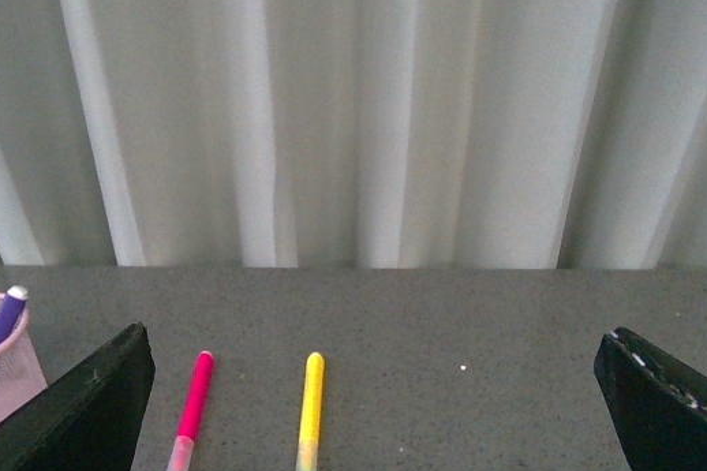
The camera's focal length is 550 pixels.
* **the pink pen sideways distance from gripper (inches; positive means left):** 4.5
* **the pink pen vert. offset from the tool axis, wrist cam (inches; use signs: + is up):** -11.4
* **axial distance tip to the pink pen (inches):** 8.5
